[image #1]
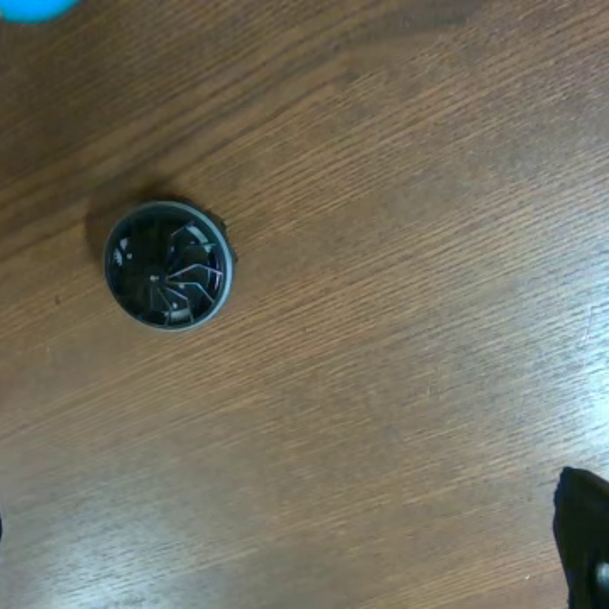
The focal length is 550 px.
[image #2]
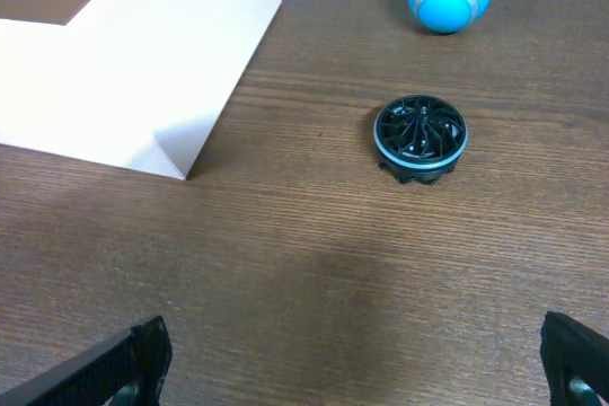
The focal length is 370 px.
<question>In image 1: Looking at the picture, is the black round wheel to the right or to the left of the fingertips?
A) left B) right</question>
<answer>A</answer>
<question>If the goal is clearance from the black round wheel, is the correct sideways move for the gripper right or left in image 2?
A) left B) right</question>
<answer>A</answer>
